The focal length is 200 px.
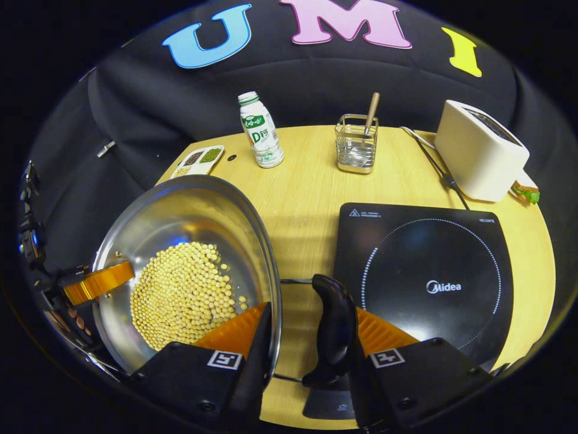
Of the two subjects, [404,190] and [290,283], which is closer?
[290,283]

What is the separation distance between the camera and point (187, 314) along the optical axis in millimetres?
155

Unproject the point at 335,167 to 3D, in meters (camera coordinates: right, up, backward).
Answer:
(0.098, 0.119, -0.394)

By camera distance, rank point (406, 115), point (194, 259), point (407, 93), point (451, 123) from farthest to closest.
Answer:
1. point (406, 115)
2. point (407, 93)
3. point (451, 123)
4. point (194, 259)

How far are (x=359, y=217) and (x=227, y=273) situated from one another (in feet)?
0.59

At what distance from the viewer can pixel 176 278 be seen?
0.18 meters

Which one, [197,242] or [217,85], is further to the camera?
[217,85]

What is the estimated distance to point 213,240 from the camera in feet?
0.63

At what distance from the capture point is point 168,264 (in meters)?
0.19

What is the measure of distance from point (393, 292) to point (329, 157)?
0.35m

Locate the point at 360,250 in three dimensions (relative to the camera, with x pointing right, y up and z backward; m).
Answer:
(0.086, -0.045, -0.218)

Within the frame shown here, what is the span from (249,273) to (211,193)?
3.48 inches

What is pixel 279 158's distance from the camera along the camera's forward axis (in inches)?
16.83

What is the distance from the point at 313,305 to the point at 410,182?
1.015 ft

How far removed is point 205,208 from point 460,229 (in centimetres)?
31.9

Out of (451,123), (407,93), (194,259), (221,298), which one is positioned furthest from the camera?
(407,93)

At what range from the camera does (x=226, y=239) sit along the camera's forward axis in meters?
0.18

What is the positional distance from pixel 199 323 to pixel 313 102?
708 mm

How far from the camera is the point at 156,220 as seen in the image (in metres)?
0.20

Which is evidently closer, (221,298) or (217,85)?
(221,298)

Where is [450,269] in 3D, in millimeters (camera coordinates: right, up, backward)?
(192, -70, -164)

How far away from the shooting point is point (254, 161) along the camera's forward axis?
1.549 feet

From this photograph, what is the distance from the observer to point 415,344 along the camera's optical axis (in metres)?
0.06
